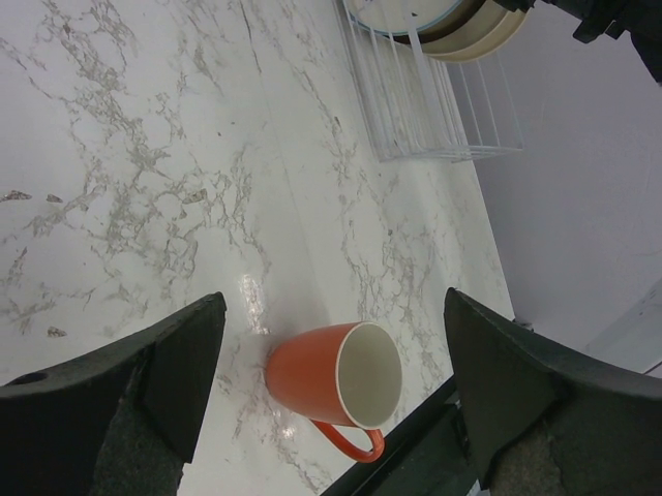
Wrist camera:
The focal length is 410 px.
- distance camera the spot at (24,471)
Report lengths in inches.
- 2.3 inches or so.
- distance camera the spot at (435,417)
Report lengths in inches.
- 21.6 inches or so.
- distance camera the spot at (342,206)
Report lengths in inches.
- 19.4 inches or so.
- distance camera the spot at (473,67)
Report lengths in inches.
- 33.5 inches or so.
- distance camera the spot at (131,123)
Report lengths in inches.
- 12.7 inches or so.
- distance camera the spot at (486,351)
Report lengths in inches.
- 4.1 inches or so.
